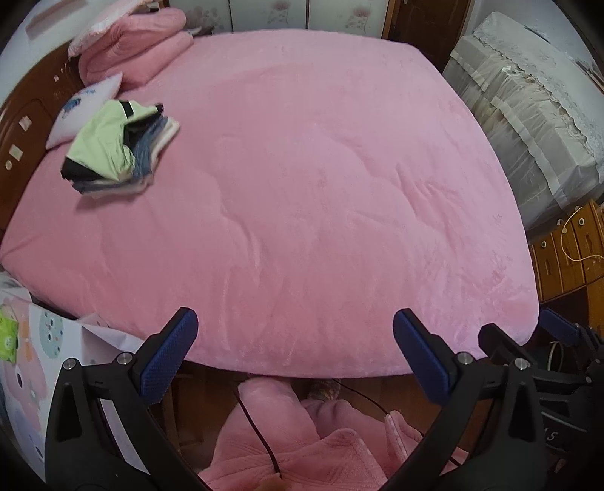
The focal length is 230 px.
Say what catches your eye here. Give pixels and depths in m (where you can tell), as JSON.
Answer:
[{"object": "small white pillow", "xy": [85, 106]}, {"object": "wide bed", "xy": [321, 189], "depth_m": 0.639}, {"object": "headboard", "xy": [15, 125]}]

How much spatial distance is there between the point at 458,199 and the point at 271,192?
653 millimetres

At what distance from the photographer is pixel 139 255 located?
0.512 meters

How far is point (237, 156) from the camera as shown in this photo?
25.77 inches

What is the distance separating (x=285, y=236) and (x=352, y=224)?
18.3 centimetres

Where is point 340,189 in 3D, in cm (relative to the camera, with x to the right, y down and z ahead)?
(12.6, -15.8, 64.7)

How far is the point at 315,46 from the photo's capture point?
1078mm

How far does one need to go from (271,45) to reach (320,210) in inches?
48.85

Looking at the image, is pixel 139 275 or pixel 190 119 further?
pixel 190 119

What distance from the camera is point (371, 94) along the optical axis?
2.840 feet

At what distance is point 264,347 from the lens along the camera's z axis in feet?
1.591

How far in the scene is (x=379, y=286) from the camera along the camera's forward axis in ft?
1.813

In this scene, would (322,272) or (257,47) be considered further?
(257,47)

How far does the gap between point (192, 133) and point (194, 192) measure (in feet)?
0.879

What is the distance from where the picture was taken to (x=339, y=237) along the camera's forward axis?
0.591 meters

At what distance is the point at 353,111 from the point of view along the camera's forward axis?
2.614 feet

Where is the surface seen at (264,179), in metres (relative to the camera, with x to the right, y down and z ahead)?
(-0.090, -0.180, 0.631)
